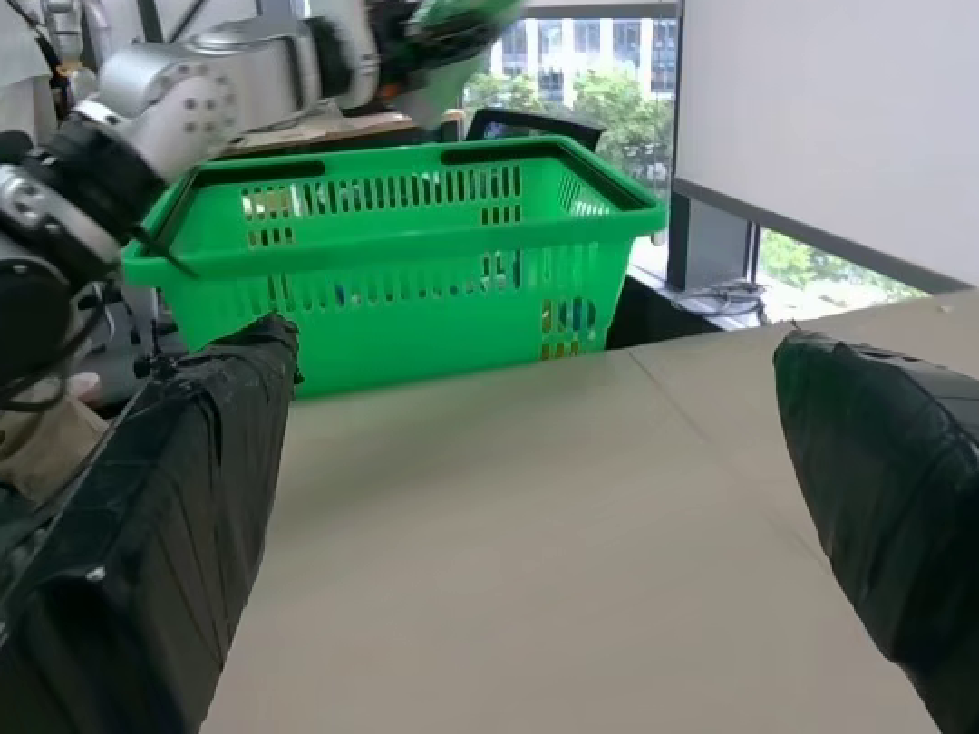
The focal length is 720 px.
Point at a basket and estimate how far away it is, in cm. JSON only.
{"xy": [423, 261], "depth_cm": 52.1}
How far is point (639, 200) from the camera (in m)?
0.56
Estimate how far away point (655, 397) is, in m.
0.51
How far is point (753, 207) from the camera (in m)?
1.10
